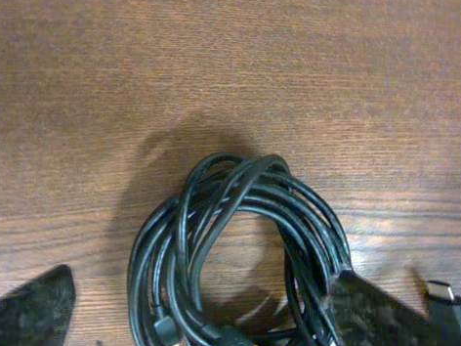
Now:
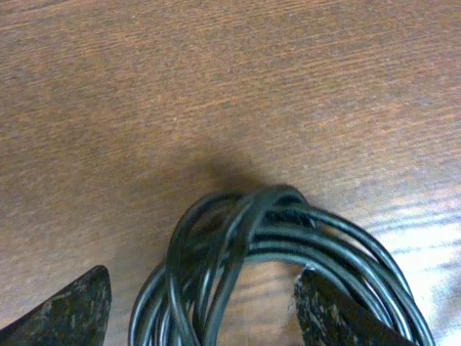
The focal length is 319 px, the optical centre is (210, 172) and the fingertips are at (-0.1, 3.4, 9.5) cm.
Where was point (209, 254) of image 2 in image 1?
[212, 196]
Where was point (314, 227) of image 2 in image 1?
[292, 193]
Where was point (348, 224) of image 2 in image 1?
[317, 197]
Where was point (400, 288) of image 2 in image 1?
[343, 249]
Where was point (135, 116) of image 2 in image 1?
[169, 80]
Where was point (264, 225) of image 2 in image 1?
[257, 183]
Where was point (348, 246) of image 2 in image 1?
[314, 212]
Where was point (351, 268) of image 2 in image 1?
[312, 227]
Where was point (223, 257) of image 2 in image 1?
[222, 201]
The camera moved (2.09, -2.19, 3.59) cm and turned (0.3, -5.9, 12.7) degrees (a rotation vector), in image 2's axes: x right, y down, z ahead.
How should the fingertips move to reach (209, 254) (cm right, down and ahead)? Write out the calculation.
Same point in image 1: (212, 196)
Lens distortion: small
With the camera's turn undone = (212, 196) rotated by (-0.3, 5.9, -12.7) degrees = (250, 193)
Disparity in y = 193 - 254 = -61 px
Pixels from centre = 193 - 172 = 21 px
Depth = (focal length * move down - pixels from centre * move ahead) / disparity = (319 * (-2.19) - 21 * 3.59) / (-61) = (-698.61 - 75.39) / (-61) = -774 / (-61) = 12.7 cm
Right of the camera = (x - centre x) * depth / focal length = (209 - 210) * 12.7 / 319 = 0.0 cm
Down from the camera = (y - centre y) * depth / focal length = (254 - 172) * 12.7 / 319 = 3.3 cm
From the fingertips = (right, down, depth) - fingertips = (0.0, 3.3, 12.7) - (-0.1, 3.4, 9.5) = (0.1, -0.1, 3.2) cm
Would the fingertips close on that exact spot? no
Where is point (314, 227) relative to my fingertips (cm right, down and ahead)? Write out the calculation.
Same point in image 1: (292, 193)
Lens distortion: small
With the camera's turn undone = (292, 193) rotated by (-0.3, 5.9, -12.7) degrees = (331, 173)
Disparity in y = 173 - 227 = -54 px
Pixels from centre = 173 - 172 = 1 px
Depth = (focal length * move down - pixels from centre * move ahead) / disparity = (319 * (-2.19) - 1 * 3.59) / (-54) = (-698.61 - 3.59) / (-54) = -702.2 / (-54) = 13.0 cm
Right of the camera = (x - centre x) * depth / focal length = (314 - 210) * 13.0 / 319 = 4.2 cm
Down from the camera = (y - centre y) * depth / focal length = (227 - 172) * 13.0 / 319 = 2.2 cm
From the fingertips = (right, down, depth) - fingertips = (4.2, 2.2, 13.0) - (-0.1, 3.4, 9.5) = (4.3, -1.2, 3.5) cm
Would the fingertips close on that exact spot? no
